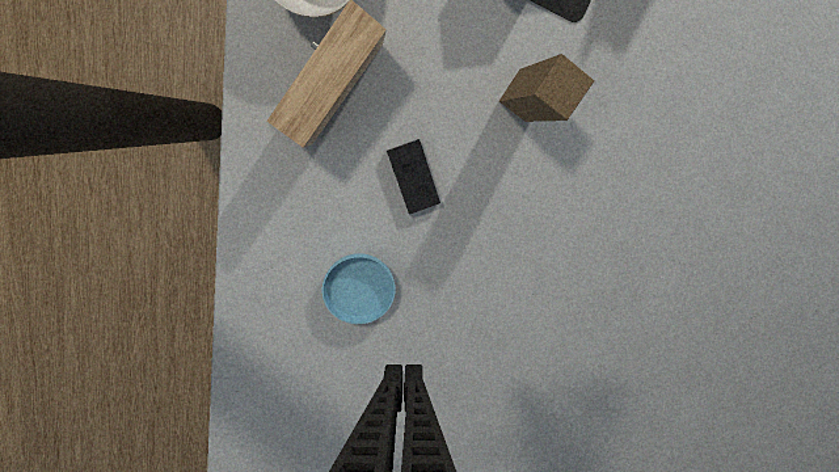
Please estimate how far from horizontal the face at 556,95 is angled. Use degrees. 0
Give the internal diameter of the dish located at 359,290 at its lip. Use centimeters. 8
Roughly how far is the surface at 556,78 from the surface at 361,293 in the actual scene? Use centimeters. 30
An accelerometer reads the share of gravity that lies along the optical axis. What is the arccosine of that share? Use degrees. 16
